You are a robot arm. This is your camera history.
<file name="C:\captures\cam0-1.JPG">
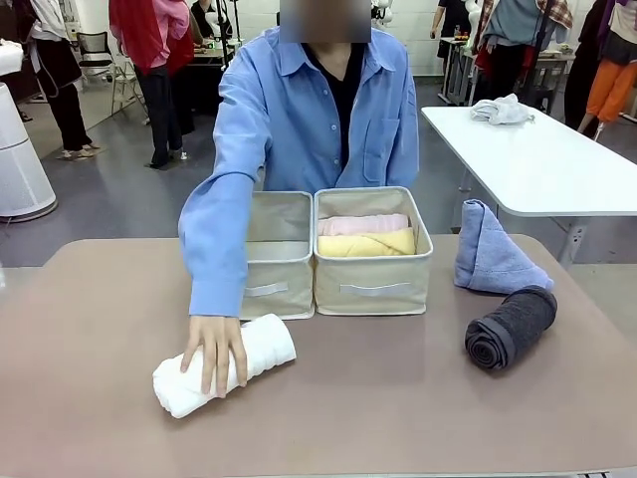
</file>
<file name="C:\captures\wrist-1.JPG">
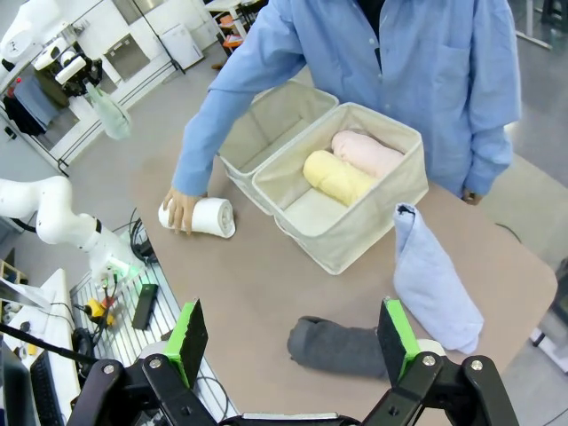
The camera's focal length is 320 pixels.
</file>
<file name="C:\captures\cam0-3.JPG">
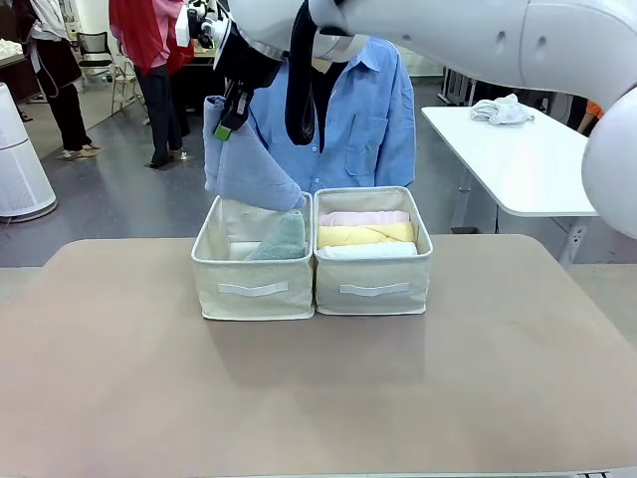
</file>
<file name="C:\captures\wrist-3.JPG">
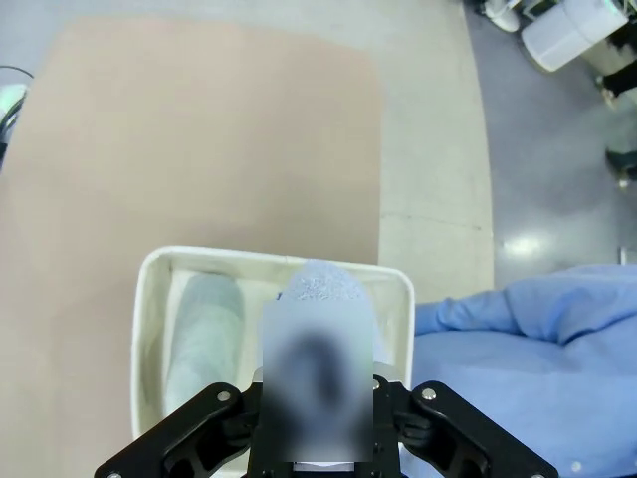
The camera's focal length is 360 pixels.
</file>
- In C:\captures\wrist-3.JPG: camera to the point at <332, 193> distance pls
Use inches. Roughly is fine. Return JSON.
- {"result_in": 21}
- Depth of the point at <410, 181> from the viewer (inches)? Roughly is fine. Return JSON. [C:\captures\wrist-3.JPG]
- {"result_in": 64}
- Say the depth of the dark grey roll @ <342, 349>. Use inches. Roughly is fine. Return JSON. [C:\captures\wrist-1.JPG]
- {"result_in": 18}
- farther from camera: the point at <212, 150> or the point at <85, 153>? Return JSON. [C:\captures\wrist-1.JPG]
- {"result": "point at <85, 153>"}
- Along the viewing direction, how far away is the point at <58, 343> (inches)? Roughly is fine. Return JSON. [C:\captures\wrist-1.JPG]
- {"result_in": 35}
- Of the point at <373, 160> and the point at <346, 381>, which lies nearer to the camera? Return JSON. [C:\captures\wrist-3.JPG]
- {"result": "point at <346, 381>"}
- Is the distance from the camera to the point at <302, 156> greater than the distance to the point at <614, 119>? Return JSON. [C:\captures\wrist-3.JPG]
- {"result": false}
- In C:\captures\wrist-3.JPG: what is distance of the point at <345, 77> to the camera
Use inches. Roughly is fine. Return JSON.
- {"result_in": 22}
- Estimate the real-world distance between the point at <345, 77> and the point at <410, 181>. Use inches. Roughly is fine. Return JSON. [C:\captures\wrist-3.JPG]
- {"result_in": 44}
